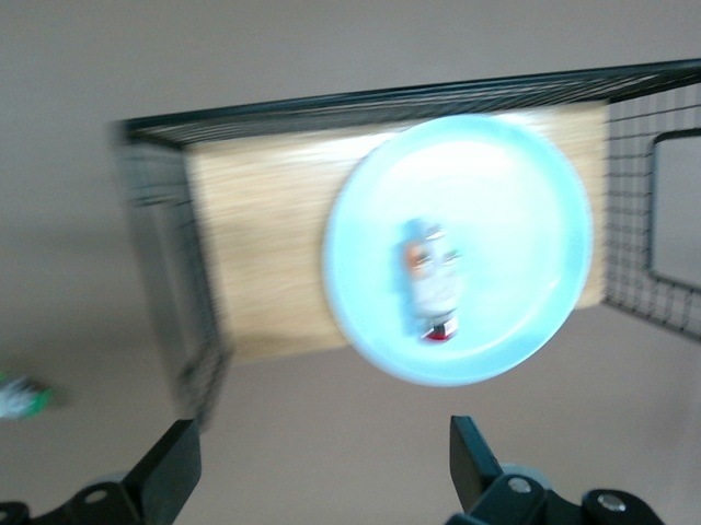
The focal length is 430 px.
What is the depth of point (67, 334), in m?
0.441
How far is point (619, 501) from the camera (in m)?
0.094
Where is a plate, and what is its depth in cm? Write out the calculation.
Location: (475, 174)
Edges: (457, 116), (457, 384)
Span in pixels = 384 - 116 = 268 px
Real span: about 18.6 cm
Depth = focal length * real span / span in pixels = 430 * 18.6 / 268 = 29.8 cm
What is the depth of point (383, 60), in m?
0.424
